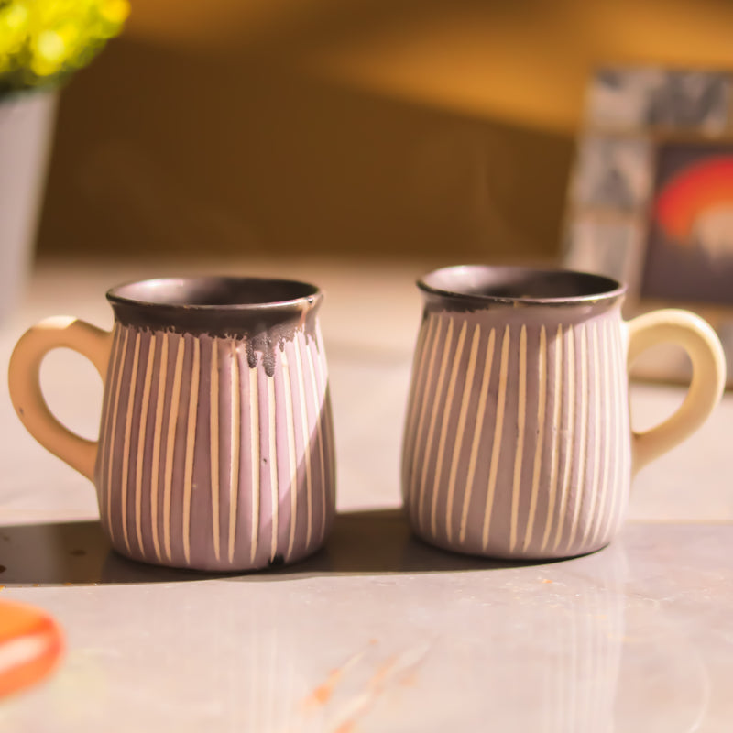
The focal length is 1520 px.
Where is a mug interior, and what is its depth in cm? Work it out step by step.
Position in the image: (212, 291)
Edges: (107, 293), (318, 291)
Span in the image = √((318 − 107)² + (293 − 291)²) = 211 px
Real span ≈ 7.6 cm
Depth = focal length × real span ÷ span in the image = 1520 × 7.6 ÷ 211 = 54.7 cm
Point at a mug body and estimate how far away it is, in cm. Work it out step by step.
Position in the image: (518, 414)
Edges: (512, 557), (523, 268)
Span in the image = √((523 − 512)² + (557 − 268)²) = 289 px
Real span ≈ 9.8 cm
Depth = focal length × real span ÷ span in the image = 1520 × 9.8 ÷ 289 = 51.5 cm
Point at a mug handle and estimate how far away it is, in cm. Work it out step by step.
Position in the image: (699, 383)
Edges: (666, 451), (684, 311)
Span in the image = √((684 − 666)² + (451 − 311)²) = 141 px
Real span ≈ 5.0 cm
Depth = focal length × real span ÷ span in the image = 1520 × 5.0 ÷ 141 = 53.9 cm
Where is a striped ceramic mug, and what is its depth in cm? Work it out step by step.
Position in the image: (199, 421)
Edges: (108, 294), (314, 550)
Span in the image = √((314 − 108)² + (550 − 294)²) = 329 px
Real span ≈ 10.8 cm
Depth = focal length × real span ÷ span in the image = 1520 × 10.8 ÷ 329 = 49.9 cm
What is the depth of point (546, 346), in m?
0.51
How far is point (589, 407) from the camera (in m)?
0.51
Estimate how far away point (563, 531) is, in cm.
52.0
